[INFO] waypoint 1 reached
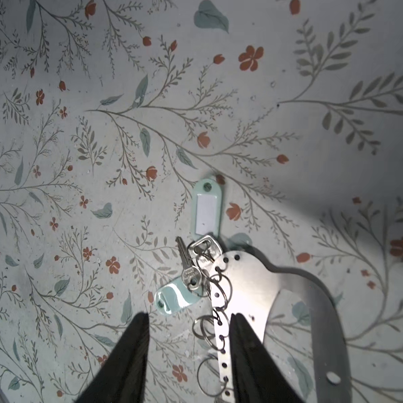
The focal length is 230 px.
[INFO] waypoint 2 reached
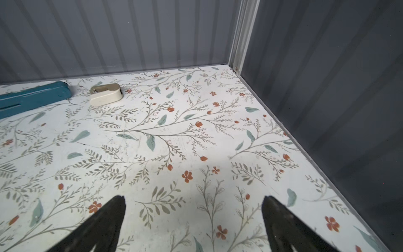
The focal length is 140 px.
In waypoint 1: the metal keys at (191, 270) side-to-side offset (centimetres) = right 0.3
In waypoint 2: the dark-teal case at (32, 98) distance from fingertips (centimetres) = 39.7
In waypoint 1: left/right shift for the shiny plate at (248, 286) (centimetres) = right 4.3
